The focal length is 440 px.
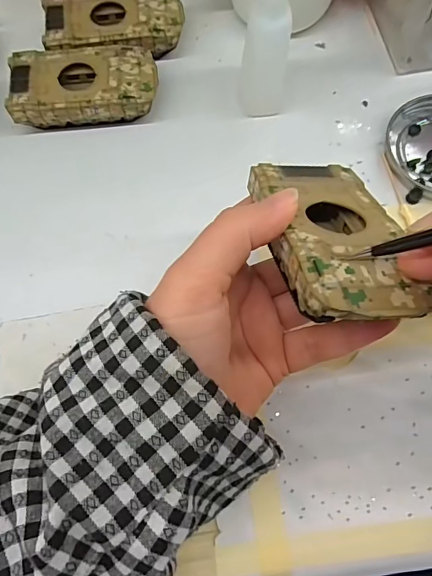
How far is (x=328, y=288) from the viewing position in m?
0.146

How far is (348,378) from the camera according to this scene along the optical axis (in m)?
0.243

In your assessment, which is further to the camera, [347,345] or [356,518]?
[356,518]

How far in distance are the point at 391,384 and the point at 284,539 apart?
9.9cm

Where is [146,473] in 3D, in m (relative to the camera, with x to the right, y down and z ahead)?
(-0.022, 0.058, 0.134)

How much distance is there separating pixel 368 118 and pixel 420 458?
21.9 cm

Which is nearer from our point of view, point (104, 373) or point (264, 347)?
point (104, 373)

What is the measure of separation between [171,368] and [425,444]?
0.544 feet

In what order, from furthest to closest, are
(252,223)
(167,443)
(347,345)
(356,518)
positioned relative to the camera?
(356,518) > (347,345) > (252,223) > (167,443)

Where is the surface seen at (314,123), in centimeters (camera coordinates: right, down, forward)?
(6.8, -11.3, 30.8)

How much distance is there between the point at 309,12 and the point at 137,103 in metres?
0.153

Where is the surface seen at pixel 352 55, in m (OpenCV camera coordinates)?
(0.100, -0.171, 0.329)

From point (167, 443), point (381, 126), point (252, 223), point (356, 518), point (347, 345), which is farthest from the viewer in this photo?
point (381, 126)

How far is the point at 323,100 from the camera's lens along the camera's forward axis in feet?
1.031

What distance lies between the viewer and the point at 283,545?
214 millimetres

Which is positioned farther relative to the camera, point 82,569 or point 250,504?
point 250,504

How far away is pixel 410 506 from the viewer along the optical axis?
220 millimetres

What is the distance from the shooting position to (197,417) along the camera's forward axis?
0.136m

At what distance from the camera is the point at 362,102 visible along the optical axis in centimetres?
31.2

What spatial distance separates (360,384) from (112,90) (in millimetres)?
238

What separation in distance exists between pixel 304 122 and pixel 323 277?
0.642 ft

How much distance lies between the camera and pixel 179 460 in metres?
0.134

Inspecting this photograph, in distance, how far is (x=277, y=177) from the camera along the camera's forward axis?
0.649 ft
